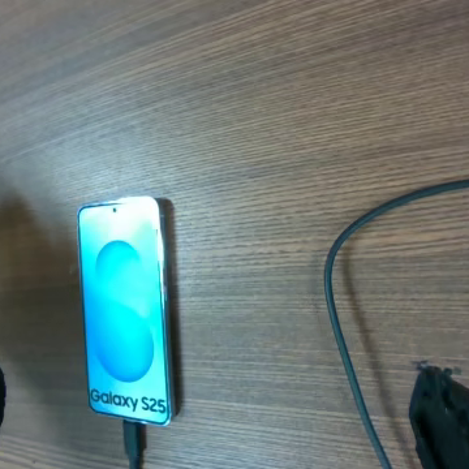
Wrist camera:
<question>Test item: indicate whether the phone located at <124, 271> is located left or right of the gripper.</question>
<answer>left</answer>
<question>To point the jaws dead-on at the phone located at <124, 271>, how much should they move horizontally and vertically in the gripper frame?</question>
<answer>left by 5.6 centimeters and down by 6.7 centimeters</answer>
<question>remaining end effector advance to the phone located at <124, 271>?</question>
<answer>~17.0 centimeters</answer>
